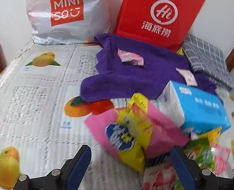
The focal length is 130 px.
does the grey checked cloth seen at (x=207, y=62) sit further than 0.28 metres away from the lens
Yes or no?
Yes
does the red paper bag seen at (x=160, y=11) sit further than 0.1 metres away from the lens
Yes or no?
Yes
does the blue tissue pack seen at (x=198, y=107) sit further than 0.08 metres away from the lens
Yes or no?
Yes
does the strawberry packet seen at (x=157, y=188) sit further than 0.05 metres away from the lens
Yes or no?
Yes
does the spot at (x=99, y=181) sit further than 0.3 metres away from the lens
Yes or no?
No
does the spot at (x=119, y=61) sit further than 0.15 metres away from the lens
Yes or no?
Yes
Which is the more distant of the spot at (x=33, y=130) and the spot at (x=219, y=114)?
The spot at (x=219, y=114) is further.
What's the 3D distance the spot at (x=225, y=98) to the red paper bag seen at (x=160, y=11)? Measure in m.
They're about 0.425 metres apart.
